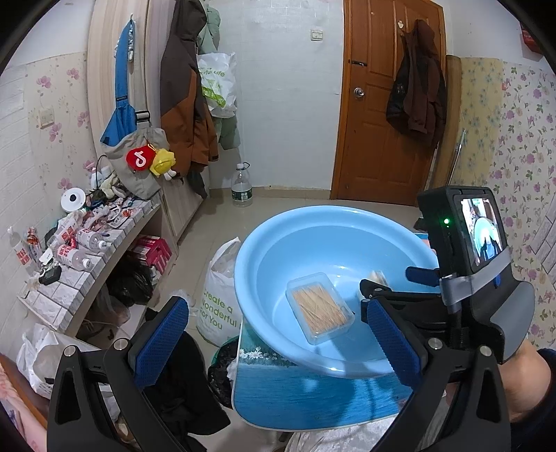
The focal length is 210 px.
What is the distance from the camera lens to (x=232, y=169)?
1.599 m

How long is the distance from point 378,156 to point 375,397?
1.668 metres

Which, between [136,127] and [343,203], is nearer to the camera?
[136,127]

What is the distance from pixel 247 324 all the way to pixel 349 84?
156.1cm

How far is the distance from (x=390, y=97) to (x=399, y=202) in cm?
92.6

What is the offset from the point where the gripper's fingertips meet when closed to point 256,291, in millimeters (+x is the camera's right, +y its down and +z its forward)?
(-21, 24, 90)

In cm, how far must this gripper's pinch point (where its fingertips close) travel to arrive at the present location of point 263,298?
12.1

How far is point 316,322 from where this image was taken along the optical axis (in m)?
0.247

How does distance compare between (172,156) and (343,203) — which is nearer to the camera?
(172,156)

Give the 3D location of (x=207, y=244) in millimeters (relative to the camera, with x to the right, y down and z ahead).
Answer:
(-421, 55, 1249)

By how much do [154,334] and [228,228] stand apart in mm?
1347

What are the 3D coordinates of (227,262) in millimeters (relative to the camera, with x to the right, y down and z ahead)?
(-174, 94, 725)

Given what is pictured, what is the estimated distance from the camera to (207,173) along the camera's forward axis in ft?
5.034

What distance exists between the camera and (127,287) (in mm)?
729

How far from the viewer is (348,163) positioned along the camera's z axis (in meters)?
1.522

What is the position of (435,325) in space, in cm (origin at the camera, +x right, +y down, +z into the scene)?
(9.5, 5.4, 9.5)

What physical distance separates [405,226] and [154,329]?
5.636ft

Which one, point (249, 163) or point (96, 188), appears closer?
point (96, 188)

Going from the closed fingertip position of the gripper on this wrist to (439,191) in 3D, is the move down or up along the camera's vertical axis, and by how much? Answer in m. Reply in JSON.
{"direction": "up", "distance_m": 0.062}

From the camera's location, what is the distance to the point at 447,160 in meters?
1.201

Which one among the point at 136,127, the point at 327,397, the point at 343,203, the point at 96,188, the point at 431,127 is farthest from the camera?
the point at 343,203

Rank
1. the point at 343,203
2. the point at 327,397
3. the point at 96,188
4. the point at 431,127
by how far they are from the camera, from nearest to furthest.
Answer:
the point at 327,397 < the point at 96,188 < the point at 431,127 < the point at 343,203

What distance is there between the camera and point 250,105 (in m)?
1.290

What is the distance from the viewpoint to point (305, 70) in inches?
44.00

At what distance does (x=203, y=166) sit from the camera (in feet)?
3.218

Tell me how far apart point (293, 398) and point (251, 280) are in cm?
14.2

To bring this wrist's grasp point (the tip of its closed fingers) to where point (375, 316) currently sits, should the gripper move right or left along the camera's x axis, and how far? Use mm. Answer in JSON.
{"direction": "right", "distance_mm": 51}
